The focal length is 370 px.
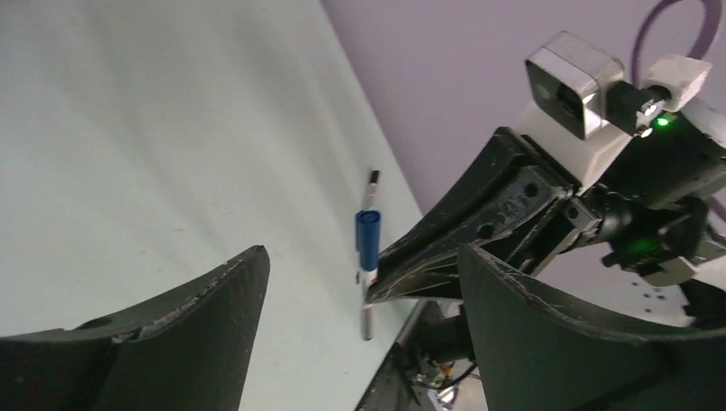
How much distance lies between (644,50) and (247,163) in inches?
27.05

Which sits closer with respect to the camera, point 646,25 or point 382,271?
point 382,271

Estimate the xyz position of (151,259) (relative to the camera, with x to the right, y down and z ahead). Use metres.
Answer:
(-0.160, 0.040, 0.273)

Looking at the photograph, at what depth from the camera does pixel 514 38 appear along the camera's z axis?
2.290 feet

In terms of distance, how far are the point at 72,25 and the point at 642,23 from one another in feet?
2.61

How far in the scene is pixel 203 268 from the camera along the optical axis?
307mm

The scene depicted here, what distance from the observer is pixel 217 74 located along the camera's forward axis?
41.5 cm

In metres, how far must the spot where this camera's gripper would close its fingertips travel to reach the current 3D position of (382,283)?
0.08

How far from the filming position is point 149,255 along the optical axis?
273 mm

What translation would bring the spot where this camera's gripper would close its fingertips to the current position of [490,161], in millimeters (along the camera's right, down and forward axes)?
(74, -45, 65)

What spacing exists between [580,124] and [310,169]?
0.36 meters

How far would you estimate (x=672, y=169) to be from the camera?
0.21 meters

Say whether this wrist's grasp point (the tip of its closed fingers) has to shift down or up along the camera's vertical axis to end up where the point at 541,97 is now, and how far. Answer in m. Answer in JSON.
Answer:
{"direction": "up", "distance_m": 0.078}

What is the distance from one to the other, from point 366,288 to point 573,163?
136 mm

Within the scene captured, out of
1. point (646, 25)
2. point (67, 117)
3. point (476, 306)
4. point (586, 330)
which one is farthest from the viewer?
point (646, 25)

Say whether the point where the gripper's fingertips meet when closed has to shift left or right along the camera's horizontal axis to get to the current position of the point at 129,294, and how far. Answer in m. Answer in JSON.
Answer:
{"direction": "left", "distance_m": 0.160}

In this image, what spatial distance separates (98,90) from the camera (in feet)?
0.94

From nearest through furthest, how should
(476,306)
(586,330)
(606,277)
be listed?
1. (586,330)
2. (476,306)
3. (606,277)

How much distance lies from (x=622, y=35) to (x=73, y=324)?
0.83 metres

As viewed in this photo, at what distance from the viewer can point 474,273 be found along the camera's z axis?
0.13 metres

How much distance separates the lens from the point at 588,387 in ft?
0.20

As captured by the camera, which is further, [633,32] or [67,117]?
[633,32]

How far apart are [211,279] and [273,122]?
39.6 centimetres

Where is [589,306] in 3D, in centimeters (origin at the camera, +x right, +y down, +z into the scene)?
(5.3, 2.4, 8.6)

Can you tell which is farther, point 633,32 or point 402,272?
point 633,32

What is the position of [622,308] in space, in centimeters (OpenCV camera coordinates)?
(32.2, 12.9, 45.7)

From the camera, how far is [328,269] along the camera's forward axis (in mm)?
449
